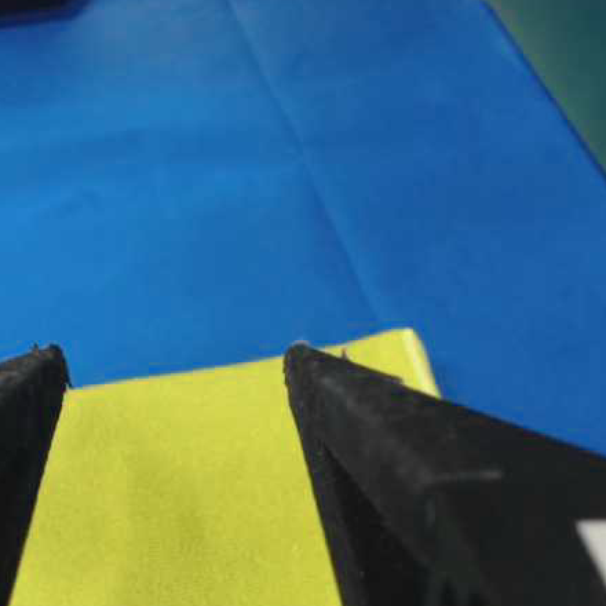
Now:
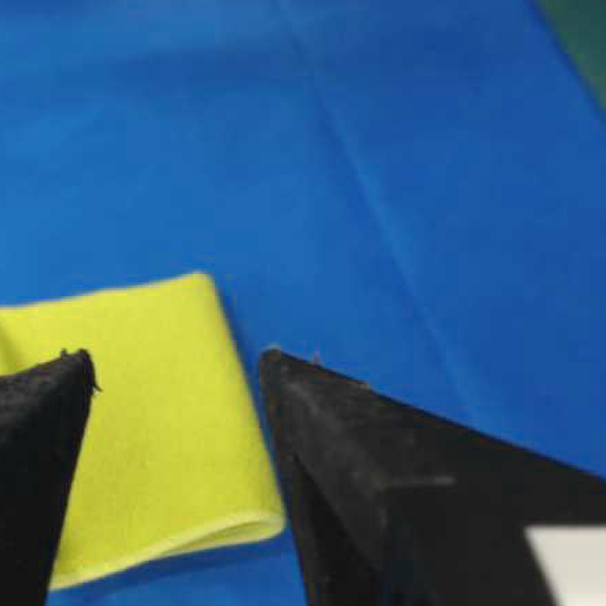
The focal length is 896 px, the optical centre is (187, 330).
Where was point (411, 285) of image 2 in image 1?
hidden
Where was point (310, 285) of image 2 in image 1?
hidden
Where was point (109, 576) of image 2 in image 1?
out of view
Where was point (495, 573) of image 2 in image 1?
on the gripper
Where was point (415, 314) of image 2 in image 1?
hidden
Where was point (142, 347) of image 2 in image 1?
[108, 476]
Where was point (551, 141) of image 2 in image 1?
[567, 240]
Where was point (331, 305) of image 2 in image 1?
hidden
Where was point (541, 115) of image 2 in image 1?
[556, 211]
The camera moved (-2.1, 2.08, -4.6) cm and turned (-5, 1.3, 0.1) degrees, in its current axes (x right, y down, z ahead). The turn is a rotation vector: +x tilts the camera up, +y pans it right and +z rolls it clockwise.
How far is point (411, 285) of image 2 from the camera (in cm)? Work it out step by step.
Same point in image 1: hidden, so can't triangulate
Depth by eye ≈ 49.0 cm
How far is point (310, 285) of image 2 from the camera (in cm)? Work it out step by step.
Same point in image 1: hidden, so can't triangulate
Depth by eye ≈ 48.8 cm
